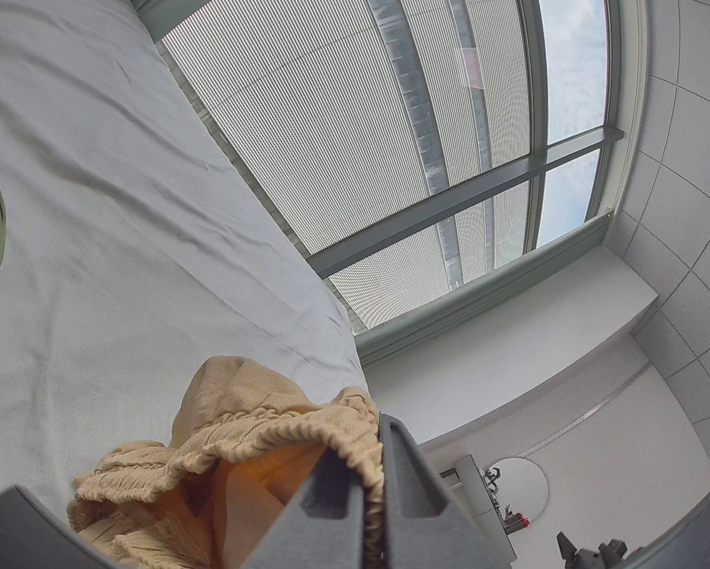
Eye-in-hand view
**What is the Euclidean distance between point x=475, y=112 and point x=422, y=364, in meters?**
1.85

**Give me the range from the camera to point x=422, y=63. I need it in meters.**
0.94

**Of point x=475, y=112 and point x=552, y=193, is the latter farther from the camera?**
Yep

**Kindly provide the distance between point x=422, y=63 and point x=552, y=193. I need it in meters.**
1.47

**what is distance of point x=286, y=190 to the camera
I need it in meters.**
1.24

**How far is point x=564, y=232 from where the picture was taken, in meters?**
2.01

**Measure point x=286, y=190 to point x=564, y=232, straight line. I need it in meters.**
2.47

**Which of point x=489, y=409 and point x=422, y=364 is at the front, depth-wise?**
point x=489, y=409

